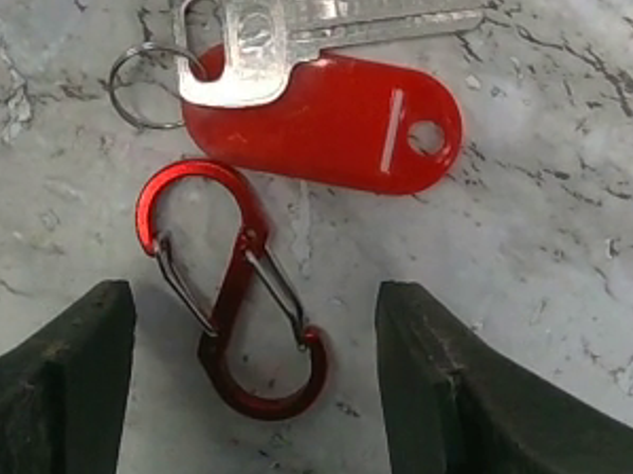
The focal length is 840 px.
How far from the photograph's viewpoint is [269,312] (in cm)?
15.6

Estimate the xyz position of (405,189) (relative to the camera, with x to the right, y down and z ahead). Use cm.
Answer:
(1.5, -0.8, 14.6)

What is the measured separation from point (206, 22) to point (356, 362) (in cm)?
6.8

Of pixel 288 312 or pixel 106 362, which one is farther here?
pixel 288 312

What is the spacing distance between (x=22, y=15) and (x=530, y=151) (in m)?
0.093

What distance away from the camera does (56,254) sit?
156mm

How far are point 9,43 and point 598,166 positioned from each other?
4.20 inches

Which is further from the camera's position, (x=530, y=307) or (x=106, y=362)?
(x=530, y=307)

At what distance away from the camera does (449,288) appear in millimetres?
152

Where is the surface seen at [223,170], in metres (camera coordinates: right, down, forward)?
(-0.017, -0.012, 0.148)

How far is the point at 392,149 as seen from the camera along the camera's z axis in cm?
14.4

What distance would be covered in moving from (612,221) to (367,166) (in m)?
0.044

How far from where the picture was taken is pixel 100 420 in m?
0.122

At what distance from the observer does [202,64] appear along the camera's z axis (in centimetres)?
14.3

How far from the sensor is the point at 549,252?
0.490 ft

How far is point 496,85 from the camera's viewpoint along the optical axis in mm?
143

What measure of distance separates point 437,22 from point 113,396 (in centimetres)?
8.1

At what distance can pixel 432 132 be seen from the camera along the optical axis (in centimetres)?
14.5

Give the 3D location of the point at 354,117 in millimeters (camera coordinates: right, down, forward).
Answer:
(7, -21, 143)

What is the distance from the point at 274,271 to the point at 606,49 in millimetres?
69
